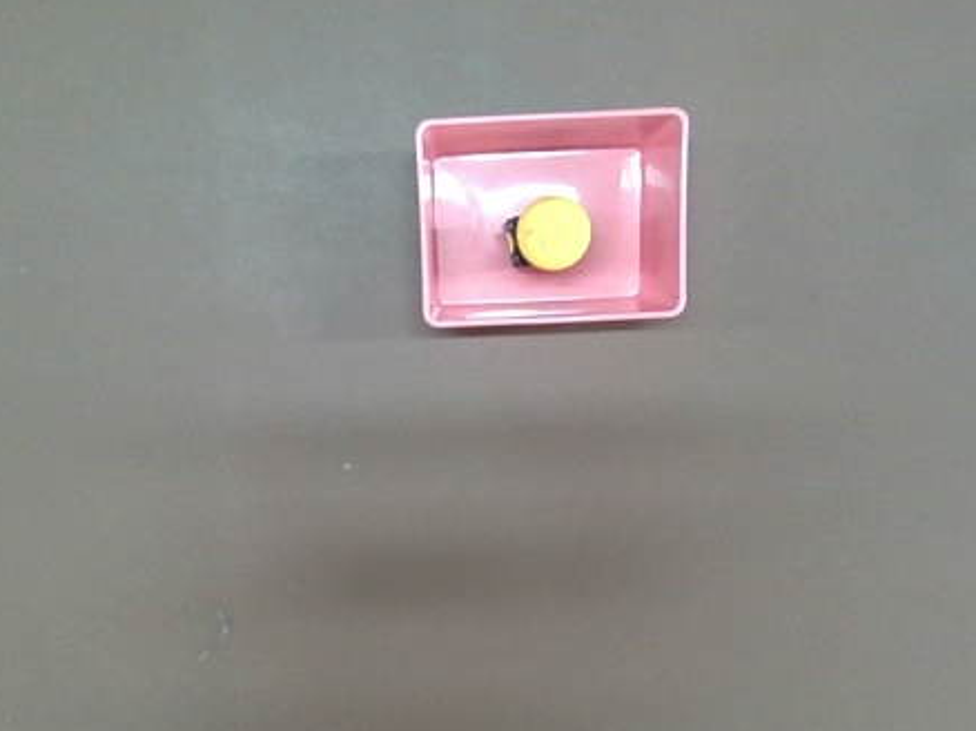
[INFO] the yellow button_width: 3.9 centimeters
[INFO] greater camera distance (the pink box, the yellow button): The pink box
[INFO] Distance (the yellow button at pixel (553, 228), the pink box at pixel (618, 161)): 10.3 centimeters
